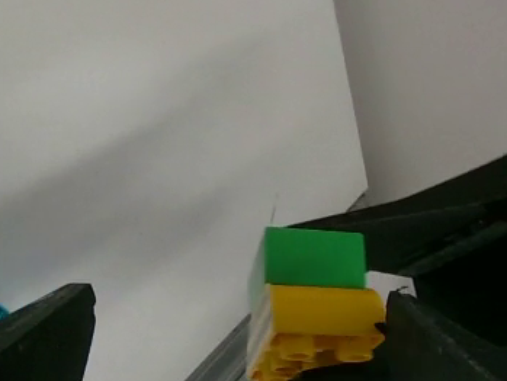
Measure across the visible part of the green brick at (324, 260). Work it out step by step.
Physical size ≈ 3.5 cm
Edges: (252, 266), (364, 258)
Apparent size = √((364 − 252)² + (266 − 258)²) = 112 px
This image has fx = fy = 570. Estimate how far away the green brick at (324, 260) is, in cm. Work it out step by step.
Depth = focal length × physical size ÷ apparent size = 570 × 3.5 ÷ 112 = 17.8 cm
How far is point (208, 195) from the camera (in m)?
0.51
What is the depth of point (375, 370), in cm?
16.6
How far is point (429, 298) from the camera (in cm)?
22.9
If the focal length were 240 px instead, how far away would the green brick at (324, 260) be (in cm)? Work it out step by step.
Depth = focal length × physical size ÷ apparent size = 240 × 3.5 ÷ 112 = 7.5 cm
